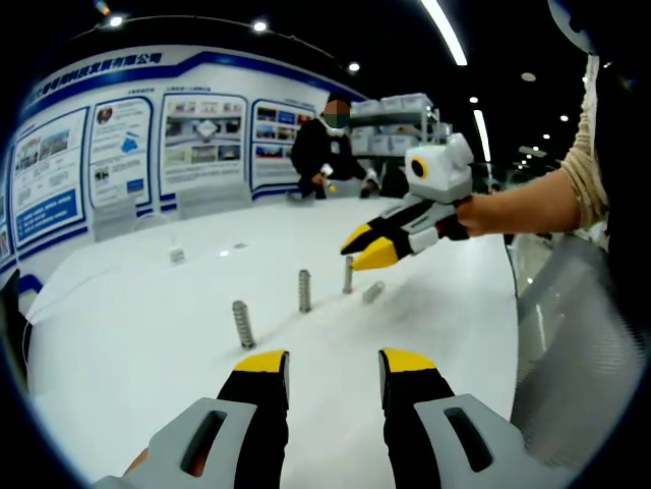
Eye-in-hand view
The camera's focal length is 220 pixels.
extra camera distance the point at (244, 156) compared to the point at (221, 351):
1.9 m.
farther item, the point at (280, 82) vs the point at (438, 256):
The point at (280, 82).
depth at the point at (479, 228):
0.2 m.
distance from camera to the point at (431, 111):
2.1 m.
